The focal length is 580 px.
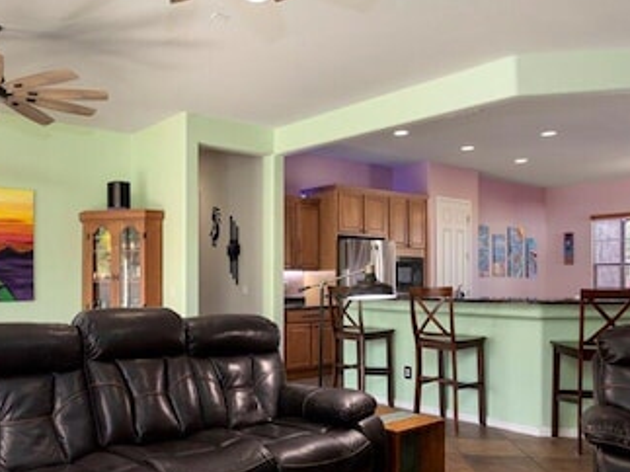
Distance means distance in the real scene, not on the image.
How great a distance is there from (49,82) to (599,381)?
350 cm

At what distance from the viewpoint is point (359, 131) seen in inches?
217

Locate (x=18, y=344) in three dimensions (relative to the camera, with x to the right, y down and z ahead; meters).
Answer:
(-1.30, 0.47, 2.36)

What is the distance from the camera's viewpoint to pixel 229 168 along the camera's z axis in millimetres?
6540

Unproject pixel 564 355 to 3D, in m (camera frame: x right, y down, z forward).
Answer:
(1.85, 0.93, 4.69)

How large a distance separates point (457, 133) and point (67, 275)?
175 inches

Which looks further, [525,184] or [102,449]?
[525,184]

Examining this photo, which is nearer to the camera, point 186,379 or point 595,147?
point 186,379

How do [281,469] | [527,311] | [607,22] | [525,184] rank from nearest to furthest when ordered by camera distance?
[281,469] < [607,22] < [527,311] < [525,184]

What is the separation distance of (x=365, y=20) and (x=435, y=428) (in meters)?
2.46

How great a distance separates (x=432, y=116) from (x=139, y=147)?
303 centimetres

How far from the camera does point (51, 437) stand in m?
2.29

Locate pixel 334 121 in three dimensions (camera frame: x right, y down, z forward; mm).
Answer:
(145, -1050, 5680)

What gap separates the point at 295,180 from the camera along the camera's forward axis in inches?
297

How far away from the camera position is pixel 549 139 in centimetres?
722

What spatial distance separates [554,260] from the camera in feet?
34.9

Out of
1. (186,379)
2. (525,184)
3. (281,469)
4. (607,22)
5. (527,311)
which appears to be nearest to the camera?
(281,469)

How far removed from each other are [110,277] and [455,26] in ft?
12.5

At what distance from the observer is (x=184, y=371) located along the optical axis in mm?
2892

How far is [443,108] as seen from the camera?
4.90 metres

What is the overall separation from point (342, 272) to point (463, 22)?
3.87 meters

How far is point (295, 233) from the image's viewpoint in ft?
23.4
